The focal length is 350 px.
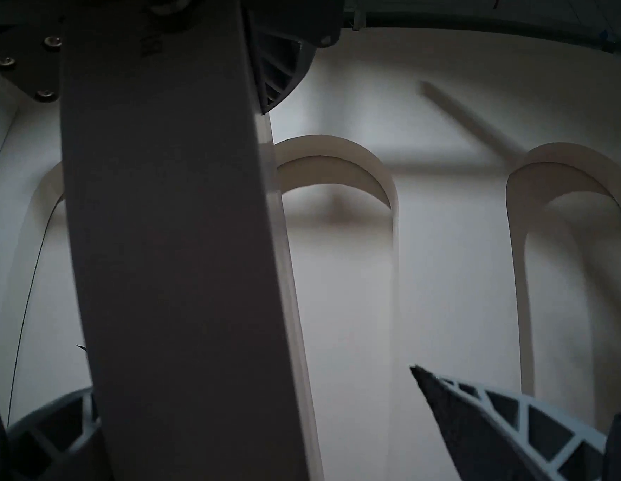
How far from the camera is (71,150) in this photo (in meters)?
0.07

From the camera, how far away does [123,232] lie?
67 mm

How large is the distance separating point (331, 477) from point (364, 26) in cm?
244.5

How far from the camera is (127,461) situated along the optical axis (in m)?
0.07

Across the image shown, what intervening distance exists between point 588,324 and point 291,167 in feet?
5.62

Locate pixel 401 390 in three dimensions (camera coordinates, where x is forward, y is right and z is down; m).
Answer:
(1.296, 0.365, 0.592)

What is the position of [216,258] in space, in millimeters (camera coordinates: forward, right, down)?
(67, -19, 3)

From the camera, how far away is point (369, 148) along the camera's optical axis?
171.1 centimetres

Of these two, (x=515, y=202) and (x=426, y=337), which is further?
(x=515, y=202)

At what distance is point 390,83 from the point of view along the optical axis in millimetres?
1857

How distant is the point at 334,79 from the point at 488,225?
1125 mm

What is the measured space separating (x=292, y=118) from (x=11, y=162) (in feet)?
6.07

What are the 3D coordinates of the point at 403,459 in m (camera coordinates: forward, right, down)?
(1.194, 0.365, 0.837)

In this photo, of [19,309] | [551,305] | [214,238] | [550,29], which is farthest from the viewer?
[550,29]

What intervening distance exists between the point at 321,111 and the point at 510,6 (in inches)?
69.36

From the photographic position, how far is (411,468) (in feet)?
3.87

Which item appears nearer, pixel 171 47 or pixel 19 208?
pixel 171 47

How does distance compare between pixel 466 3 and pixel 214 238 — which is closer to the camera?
pixel 214 238

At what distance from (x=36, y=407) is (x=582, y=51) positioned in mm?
3852

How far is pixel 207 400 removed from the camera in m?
0.07

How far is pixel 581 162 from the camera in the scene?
5.581 feet

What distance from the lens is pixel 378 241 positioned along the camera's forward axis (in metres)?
1.72

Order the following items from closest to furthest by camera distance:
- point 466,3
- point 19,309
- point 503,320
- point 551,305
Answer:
point 503,320 → point 551,305 → point 19,309 → point 466,3
